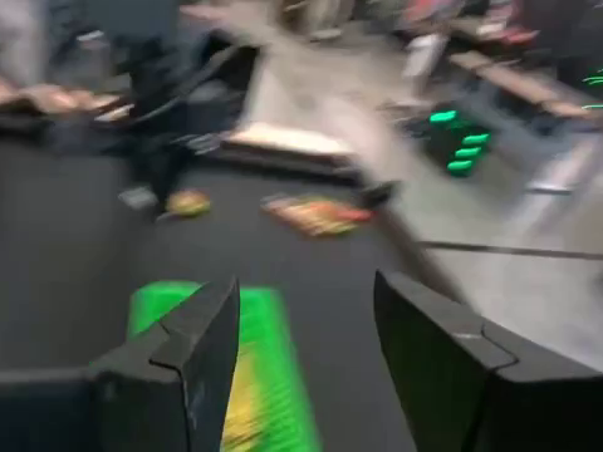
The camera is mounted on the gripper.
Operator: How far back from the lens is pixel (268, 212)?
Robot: 58.9 cm
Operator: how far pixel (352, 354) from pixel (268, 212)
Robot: 24.3 cm
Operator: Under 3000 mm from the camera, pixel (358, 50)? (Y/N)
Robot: N
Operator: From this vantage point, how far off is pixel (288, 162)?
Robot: 70.0 cm
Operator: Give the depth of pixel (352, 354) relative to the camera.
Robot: 42.6 cm
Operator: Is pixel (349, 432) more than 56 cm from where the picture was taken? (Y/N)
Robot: N
